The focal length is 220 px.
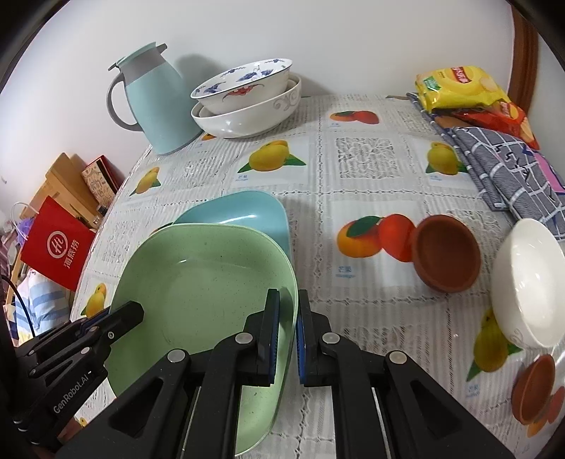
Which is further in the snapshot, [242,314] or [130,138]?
[130,138]

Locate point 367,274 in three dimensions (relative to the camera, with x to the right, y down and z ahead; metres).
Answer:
(0.070, 0.030, 0.179)

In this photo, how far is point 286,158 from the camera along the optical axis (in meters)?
0.274

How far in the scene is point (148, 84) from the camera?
0.250 meters

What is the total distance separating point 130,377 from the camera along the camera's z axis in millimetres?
106

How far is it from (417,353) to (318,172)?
220mm

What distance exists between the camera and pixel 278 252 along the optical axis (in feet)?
0.427

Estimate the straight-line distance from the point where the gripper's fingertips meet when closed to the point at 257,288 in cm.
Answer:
2.6

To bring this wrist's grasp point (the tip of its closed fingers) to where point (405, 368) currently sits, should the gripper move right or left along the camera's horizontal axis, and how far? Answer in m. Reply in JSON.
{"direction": "right", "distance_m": 0.040}

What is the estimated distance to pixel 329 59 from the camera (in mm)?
321

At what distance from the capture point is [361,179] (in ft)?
0.768

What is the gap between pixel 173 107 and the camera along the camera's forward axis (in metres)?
0.311

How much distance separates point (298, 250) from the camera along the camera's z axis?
0.204 metres

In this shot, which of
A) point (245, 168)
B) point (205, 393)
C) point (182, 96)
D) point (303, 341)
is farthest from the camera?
point (182, 96)

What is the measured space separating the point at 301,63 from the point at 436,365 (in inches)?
20.38

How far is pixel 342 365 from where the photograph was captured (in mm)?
63

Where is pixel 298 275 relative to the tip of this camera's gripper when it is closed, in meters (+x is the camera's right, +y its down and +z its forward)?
(0.009, -0.006, 0.062)

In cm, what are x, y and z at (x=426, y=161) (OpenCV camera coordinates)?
(18.4, -10.5, 23.1)

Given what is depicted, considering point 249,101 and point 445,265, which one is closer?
point 445,265

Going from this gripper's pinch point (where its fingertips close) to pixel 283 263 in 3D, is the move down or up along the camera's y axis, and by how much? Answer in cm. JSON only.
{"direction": "up", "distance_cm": 2.3}

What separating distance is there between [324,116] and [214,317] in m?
0.342

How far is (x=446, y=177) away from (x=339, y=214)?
16.0cm

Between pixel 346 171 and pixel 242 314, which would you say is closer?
pixel 242 314

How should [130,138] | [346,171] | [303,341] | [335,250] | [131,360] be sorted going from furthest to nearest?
[130,138] → [346,171] → [335,250] → [131,360] → [303,341]

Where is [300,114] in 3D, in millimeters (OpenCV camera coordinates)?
(25, -229, 346)

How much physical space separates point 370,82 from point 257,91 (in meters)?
0.271

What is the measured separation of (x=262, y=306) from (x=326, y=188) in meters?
0.153
